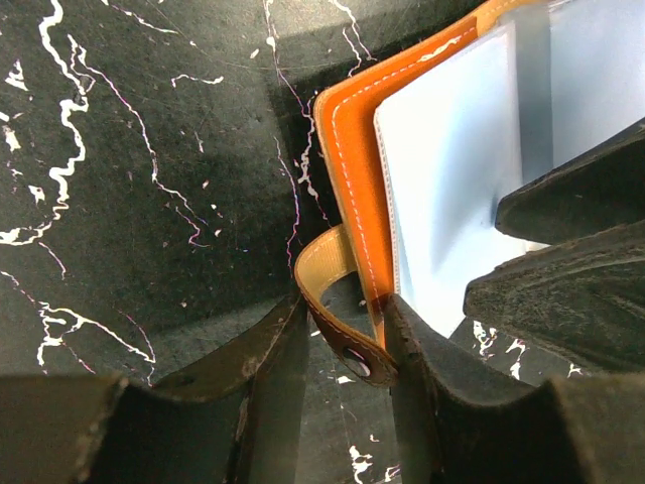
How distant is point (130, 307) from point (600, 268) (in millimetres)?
136

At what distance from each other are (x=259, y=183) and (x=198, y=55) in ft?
0.13

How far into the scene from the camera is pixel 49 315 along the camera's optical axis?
13.9cm

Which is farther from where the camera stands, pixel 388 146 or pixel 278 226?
pixel 278 226

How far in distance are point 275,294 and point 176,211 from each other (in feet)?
0.15

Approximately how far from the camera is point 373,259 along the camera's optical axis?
0.13 metres

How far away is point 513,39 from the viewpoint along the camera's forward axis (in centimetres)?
12.9

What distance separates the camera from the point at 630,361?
9.9 centimetres

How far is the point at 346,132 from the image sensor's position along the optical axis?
0.11 meters

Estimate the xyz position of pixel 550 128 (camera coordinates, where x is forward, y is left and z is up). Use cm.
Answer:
(14.6, -8.0, 4.0)

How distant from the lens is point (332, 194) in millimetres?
146

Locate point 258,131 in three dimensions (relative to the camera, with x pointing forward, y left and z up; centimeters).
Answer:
(12.9, 1.8, 3.2)

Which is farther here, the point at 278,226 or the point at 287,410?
the point at 278,226

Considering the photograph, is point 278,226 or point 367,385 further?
point 367,385

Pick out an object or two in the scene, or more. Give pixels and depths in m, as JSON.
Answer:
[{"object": "snap strap", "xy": [320, 267], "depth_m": 0.140}]

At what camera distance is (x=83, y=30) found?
10.6 centimetres

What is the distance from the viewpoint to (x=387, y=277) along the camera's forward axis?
13.6 cm

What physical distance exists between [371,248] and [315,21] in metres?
0.06
